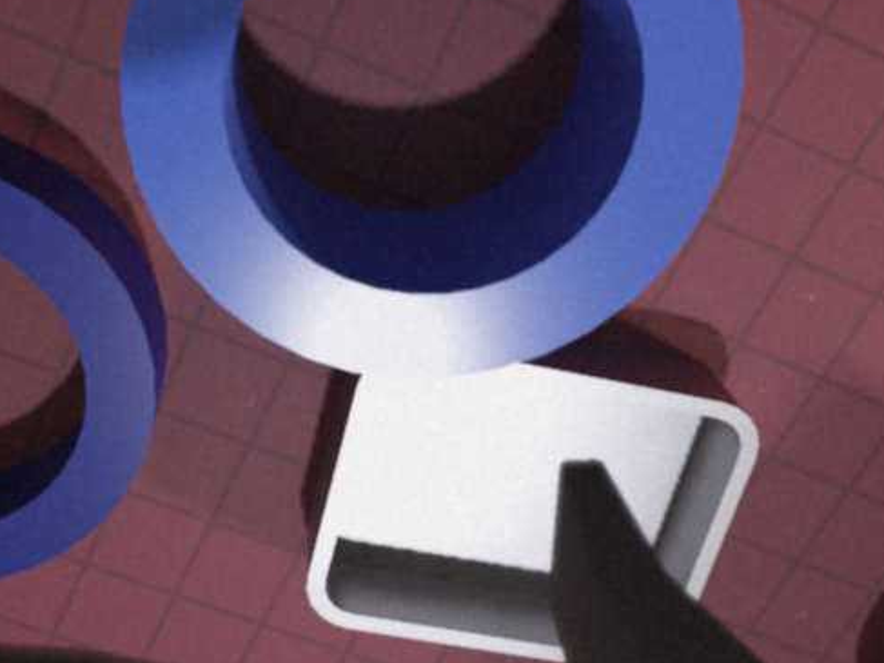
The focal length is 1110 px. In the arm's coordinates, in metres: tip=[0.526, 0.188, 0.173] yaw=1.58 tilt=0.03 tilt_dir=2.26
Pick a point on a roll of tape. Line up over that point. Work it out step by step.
Roll of tape: pixel (88, 284)
Going straight down, the gripper lands at: (215, 267)
Offset right in the picture: about -0.029 m
Offset up in the picture: about -0.013 m
Picture right, in the arm's axes = (cos(yaw), sin(yaw)) = (cos(1.58), sin(1.58)) = (-0.009, 1.000)
Picture up, in the arm's axes = (-sin(yaw), cos(yaw)) = (-1.000, -0.009)
Move = offset right * picture right + offset up * picture up = -0.029 * (-0.009, 1.000) + (-0.013) * (-1.000, -0.009) = (0.013, -0.029) m
New position = tip + move = (0.526, 0.188) + (0.013, -0.029) = (0.539, 0.159) m
Length of the move = sqrt(0.013^2 + (-0.029)^2) = 0.032 m
Lined up before the move (within 0.02 m)? 0.032 >= 0.02, so no
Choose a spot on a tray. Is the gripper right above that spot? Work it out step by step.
Tray: pixel (491, 485)
Going straight down, the gripper lands at: (215, 267)
Offset right in the picture: about 0.063 m
Offset up in the picture: about -0.080 m
Picture right, in the arm's axes = (cos(yaw), sin(yaw)) = (cos(1.58), sin(1.58)) = (-0.009, 1.000)
Picture up, in the arm's axes = (-sin(yaw), cos(yaw)) = (-1.000, -0.009)
Move = offset right * picture right + offset up * picture up = 0.063 * (-0.009, 1.000) + (-0.080) * (-1.000, -0.009) = (0.079, 0.064) m
New position = tip + move = (0.526, 0.188) + (0.079, 0.064) = (0.605, 0.252) m
Length of the move = sqrt(0.079^2 + 0.064^2) = 0.102 m
Lined up (within 0.02 m)? 0.102 >= 0.02, so no
